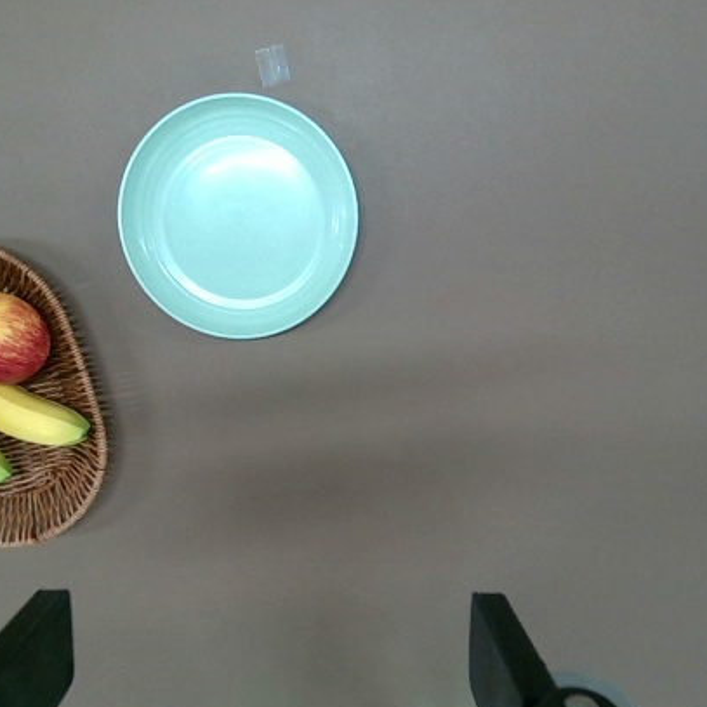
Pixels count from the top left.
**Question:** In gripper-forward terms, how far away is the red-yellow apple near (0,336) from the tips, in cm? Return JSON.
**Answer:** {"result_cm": 36.4}

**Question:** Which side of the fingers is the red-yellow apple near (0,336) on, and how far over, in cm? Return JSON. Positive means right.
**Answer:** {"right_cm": -23.7}

